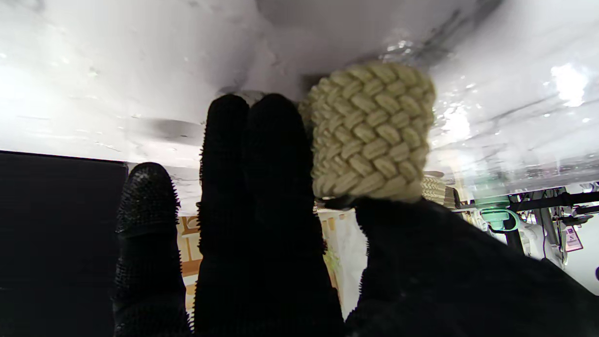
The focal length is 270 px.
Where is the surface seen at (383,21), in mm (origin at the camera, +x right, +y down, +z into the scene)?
(21, -37, 68)

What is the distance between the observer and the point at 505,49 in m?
0.086

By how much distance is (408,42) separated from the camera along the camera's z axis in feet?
0.254

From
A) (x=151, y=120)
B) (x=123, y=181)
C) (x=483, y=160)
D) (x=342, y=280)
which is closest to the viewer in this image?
(x=151, y=120)

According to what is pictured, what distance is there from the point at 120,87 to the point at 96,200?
0.281 ft

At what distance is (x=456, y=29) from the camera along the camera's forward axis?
0.074 meters

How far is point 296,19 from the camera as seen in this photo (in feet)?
0.209

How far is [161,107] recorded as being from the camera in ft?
0.315

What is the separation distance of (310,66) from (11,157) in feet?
0.466

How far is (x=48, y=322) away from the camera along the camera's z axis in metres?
0.113

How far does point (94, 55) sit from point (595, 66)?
170mm

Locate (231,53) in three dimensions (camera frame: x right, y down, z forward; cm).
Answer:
(-1.9, -3.2, 7.3)

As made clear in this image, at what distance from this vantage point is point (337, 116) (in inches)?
2.65

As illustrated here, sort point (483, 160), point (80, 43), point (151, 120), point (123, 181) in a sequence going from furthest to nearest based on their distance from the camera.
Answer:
point (483, 160) > point (123, 181) > point (151, 120) > point (80, 43)

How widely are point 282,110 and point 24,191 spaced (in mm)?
132

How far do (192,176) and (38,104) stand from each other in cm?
11.7

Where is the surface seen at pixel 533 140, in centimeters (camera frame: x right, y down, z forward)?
(17.4, -2.1, 20.4)

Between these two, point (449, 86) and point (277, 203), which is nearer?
point (277, 203)

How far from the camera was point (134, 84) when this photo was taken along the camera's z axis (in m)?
0.080

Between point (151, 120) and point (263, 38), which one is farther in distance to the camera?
point (151, 120)

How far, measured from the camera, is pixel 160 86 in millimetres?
84

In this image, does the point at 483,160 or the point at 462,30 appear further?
the point at 483,160
